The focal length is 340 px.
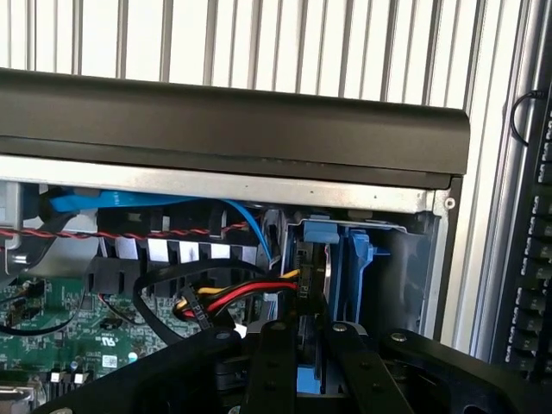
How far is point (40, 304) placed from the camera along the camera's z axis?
11.92 inches

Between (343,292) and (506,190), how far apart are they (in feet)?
0.74

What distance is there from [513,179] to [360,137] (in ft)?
0.86

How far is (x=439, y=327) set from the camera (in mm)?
158

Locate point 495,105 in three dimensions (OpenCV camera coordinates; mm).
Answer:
(206, -99, 315)

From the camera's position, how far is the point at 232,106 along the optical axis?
0.14m

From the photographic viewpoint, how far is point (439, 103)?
0.32 metres

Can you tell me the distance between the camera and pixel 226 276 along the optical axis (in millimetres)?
227

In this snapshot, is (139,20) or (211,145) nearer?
(211,145)

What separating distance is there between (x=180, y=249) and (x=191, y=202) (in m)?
0.03

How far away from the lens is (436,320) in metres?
0.16

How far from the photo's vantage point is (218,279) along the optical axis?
228 millimetres

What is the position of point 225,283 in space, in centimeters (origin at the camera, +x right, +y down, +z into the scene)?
(-3.4, 4.9, 22.9)

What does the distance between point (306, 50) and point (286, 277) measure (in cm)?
22.8

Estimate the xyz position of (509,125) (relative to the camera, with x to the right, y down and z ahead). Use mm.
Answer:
(221, -81, 317)

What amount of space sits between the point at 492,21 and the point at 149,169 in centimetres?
33.7

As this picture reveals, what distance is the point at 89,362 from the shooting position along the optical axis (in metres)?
0.31

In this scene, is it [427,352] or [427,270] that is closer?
[427,352]

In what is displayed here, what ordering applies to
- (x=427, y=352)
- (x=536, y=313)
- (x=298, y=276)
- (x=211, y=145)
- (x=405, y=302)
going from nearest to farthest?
(x=427, y=352), (x=211, y=145), (x=298, y=276), (x=405, y=302), (x=536, y=313)

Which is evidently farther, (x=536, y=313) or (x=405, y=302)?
(x=536, y=313)

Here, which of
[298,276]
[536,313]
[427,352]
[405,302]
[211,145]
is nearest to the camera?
[427,352]

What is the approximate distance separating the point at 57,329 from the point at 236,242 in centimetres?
20.9

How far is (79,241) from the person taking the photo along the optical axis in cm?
30.8
